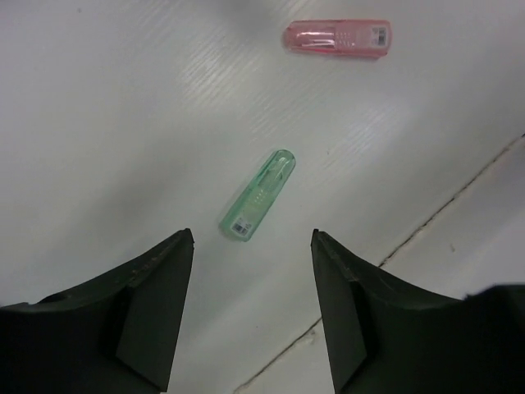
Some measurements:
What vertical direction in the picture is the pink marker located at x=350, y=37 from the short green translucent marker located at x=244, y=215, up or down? up
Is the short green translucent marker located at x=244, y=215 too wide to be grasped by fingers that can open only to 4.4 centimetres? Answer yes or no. no
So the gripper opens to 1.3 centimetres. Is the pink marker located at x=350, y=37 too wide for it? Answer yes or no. yes
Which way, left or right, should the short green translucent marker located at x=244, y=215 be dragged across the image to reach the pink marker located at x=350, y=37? right
